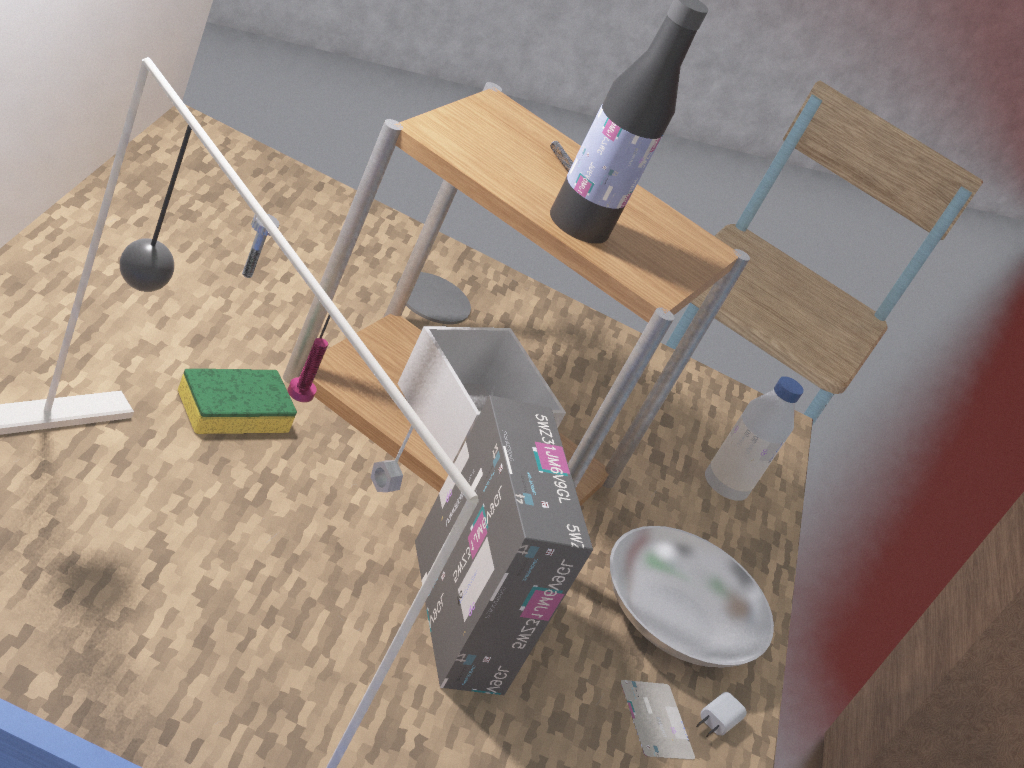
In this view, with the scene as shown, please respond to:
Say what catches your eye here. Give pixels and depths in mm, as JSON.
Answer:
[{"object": "bolt", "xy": [304, 383], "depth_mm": 1009}]

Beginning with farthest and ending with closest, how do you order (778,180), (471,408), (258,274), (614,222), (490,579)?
(778,180)
(258,274)
(471,408)
(614,222)
(490,579)

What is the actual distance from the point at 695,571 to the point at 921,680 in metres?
1.193

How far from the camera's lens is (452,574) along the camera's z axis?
1311 millimetres

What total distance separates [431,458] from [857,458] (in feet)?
8.080

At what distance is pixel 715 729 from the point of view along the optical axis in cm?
137.0

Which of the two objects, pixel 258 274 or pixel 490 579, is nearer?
pixel 490 579

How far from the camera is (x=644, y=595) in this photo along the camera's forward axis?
148.8 cm

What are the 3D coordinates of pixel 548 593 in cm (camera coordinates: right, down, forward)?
(3.1, 17.6, 123.1)

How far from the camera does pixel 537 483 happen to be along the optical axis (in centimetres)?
124.1

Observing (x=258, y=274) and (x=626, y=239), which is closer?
(x=626, y=239)

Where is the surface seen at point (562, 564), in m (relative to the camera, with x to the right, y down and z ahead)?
(0.042, 0.149, 1.210)

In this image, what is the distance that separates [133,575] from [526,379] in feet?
1.607

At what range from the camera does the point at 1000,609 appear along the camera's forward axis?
2.383m

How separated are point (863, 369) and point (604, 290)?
9.767ft

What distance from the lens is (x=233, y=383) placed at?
4.746ft

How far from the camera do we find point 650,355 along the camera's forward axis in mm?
1308

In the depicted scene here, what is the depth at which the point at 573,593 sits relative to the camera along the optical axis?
145.4cm
